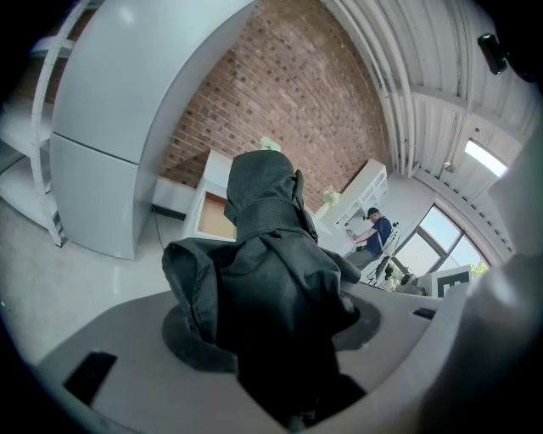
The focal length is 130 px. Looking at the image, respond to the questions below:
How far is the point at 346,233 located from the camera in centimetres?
182.8

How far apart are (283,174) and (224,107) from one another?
103.6 centimetres

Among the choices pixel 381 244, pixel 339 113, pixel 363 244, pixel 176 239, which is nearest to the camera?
pixel 176 239

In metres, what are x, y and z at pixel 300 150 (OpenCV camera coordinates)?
(0.286, -0.661, 1.217)

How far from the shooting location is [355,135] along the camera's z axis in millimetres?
1316

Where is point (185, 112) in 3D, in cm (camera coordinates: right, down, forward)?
(-61.6, -72.6, 65.4)

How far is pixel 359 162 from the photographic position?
1650 millimetres

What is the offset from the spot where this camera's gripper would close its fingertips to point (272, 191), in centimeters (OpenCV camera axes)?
(-0.8, -7.5, 0.7)

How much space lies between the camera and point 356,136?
1.329 meters

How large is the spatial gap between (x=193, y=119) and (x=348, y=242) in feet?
7.155

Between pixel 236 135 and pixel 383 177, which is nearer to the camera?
pixel 236 135

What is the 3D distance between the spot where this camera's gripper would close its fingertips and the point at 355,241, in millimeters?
2064

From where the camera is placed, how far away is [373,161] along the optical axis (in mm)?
1578

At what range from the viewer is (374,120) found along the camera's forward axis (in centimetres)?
125.0

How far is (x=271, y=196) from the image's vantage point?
0.117m

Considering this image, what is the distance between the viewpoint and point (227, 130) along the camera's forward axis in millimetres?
868

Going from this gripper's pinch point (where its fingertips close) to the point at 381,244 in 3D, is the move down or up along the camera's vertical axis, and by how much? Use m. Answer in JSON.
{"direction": "down", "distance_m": 0.370}

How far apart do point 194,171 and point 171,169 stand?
195mm

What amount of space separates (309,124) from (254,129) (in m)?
0.544

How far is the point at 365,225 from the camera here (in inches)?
73.78

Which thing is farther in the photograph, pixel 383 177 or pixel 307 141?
pixel 383 177

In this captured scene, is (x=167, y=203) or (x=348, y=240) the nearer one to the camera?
(x=167, y=203)

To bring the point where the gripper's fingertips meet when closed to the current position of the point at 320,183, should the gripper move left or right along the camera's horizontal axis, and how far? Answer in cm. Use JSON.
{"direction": "right", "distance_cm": 62.2}

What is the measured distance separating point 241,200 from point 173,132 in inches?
42.30

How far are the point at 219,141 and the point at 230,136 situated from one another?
96 millimetres

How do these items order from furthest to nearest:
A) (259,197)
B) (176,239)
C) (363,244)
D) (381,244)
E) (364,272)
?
(364,272), (363,244), (381,244), (176,239), (259,197)

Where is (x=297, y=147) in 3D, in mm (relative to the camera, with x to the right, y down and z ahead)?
(245, -670, 1182)
